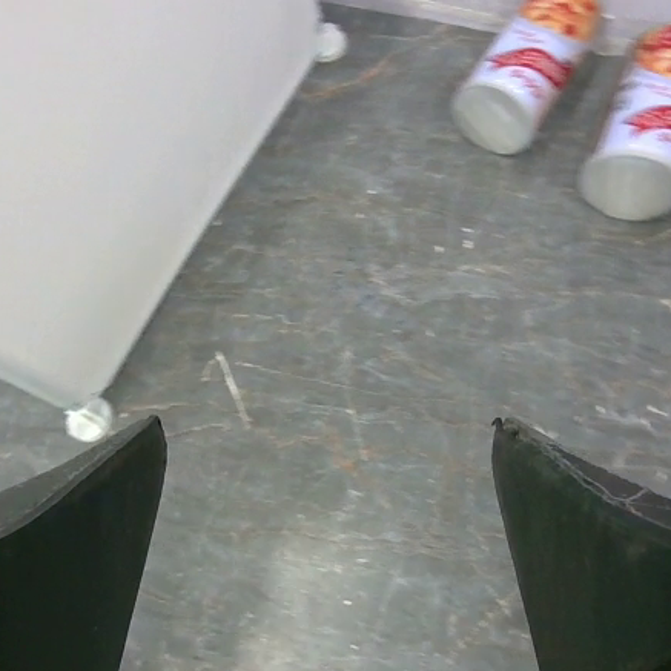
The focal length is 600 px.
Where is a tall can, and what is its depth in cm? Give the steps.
Pixel: (502, 103)
Edge pixels: (491, 45), (562, 88)
Span in the image = sqrt((562 - 491)^2 + (88 - 45)^2) = 83 px
Real span ≈ 6.2 cm
Distance from the camera = focal length * real span / span in the image = 600 * 6.2 / 83 = 44.8 cm
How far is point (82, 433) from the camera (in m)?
0.455
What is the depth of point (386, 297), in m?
0.452
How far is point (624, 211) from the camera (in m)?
0.425
